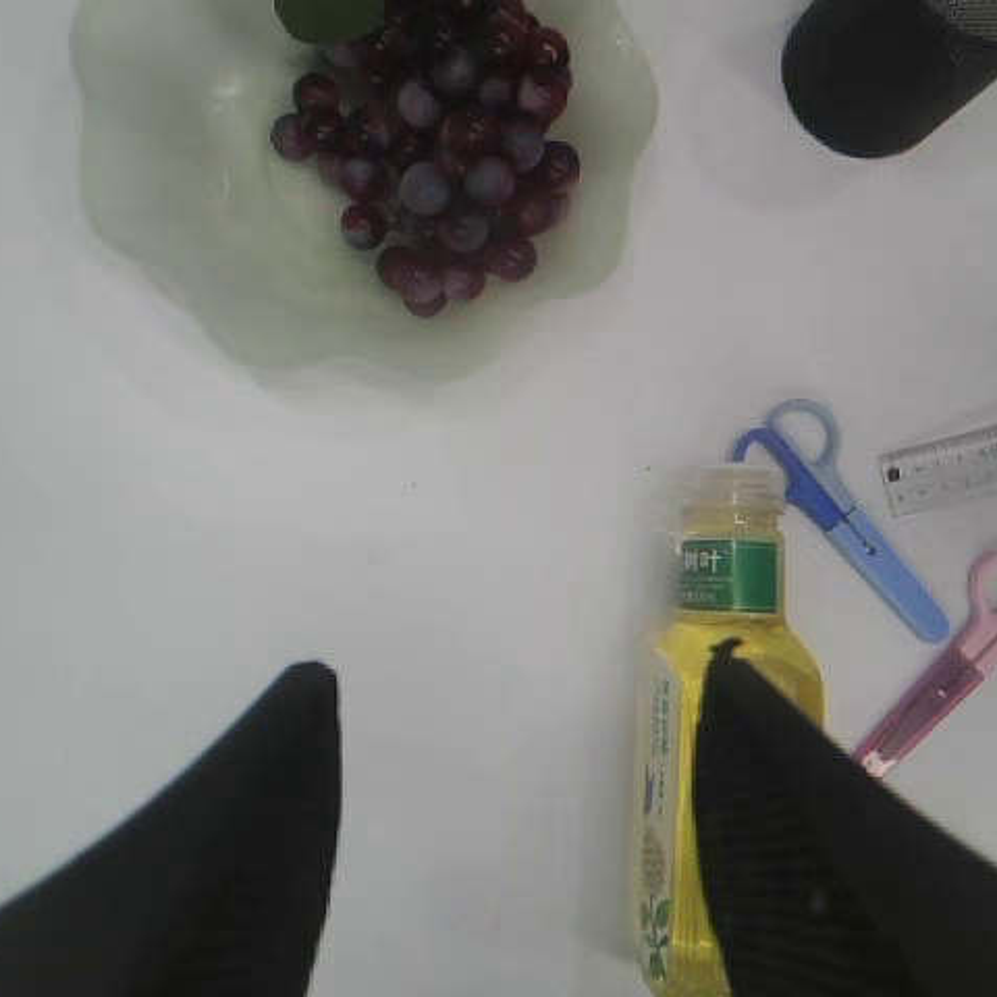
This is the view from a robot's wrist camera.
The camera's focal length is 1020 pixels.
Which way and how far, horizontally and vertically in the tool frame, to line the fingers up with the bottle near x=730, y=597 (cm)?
8.4 cm right; 11.6 cm down

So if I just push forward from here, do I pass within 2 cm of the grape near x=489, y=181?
No

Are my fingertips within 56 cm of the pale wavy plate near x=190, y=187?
Yes

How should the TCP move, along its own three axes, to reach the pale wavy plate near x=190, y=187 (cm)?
13.0 cm left; 2.8 cm up; 32.4 cm forward

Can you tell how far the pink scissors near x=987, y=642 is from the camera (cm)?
~45.1 cm

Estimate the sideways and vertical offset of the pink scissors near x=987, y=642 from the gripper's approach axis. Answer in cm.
20.9 cm right; 16.2 cm down

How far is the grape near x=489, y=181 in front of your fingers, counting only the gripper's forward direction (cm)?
~27.7 cm

